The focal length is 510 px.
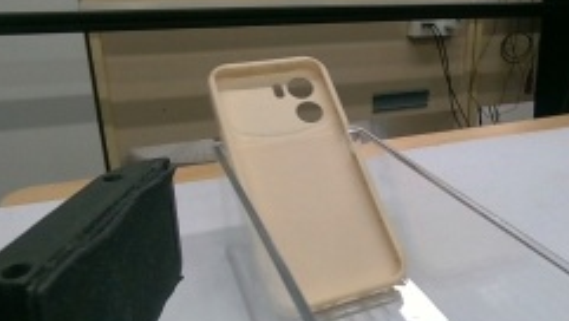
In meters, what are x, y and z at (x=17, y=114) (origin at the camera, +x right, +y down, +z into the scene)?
(-0.653, -0.116, 1.373)

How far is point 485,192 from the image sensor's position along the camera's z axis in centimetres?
41.0

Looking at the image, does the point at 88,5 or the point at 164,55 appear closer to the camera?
the point at 88,5

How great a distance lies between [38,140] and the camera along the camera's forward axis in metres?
1.407

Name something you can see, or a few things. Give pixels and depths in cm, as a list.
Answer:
- phone case (315, 182): 31.9 cm

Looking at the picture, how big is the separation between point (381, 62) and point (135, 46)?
73.5cm

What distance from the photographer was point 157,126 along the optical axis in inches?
60.05

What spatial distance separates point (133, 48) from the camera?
1425 millimetres

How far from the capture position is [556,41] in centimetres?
146.2

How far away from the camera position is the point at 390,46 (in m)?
1.617

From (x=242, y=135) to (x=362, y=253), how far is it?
4.19 inches

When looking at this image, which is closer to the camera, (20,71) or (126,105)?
(20,71)

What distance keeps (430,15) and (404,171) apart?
1.071 metres

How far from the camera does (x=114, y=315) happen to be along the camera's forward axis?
0.254 ft

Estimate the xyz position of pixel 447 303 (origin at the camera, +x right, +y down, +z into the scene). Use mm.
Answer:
(89, 78, 272)

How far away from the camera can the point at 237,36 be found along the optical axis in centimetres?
148.6

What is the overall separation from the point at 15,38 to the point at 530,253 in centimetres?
133.4

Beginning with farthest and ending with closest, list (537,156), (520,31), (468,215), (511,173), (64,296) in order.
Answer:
1. (520,31)
2. (537,156)
3. (511,173)
4. (468,215)
5. (64,296)
